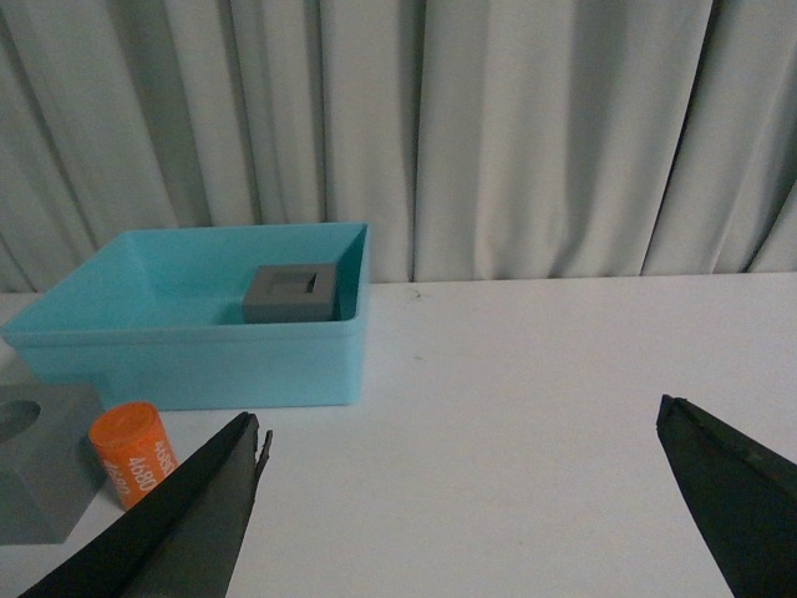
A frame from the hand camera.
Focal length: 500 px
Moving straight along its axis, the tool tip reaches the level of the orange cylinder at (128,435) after 0.179 m.
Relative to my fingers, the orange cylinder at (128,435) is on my left.
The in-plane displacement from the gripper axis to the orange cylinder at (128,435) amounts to 0.200 m to the left and 0.185 m down.
